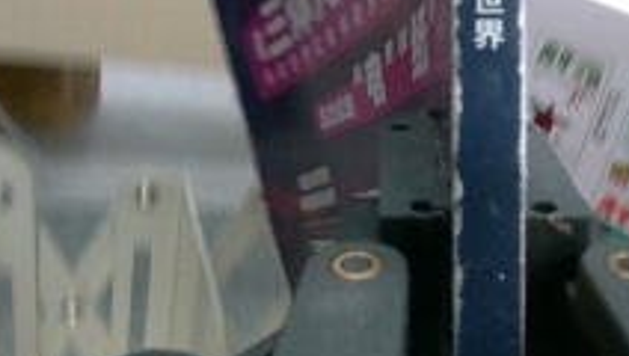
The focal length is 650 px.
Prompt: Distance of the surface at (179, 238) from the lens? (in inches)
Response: 10.2

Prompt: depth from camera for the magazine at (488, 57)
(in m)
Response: 0.066

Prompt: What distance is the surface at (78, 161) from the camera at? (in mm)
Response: 1724

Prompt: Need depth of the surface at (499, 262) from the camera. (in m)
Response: 0.067

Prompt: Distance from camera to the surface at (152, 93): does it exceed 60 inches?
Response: yes

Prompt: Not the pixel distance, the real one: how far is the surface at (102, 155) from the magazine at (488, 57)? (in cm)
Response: 179.5

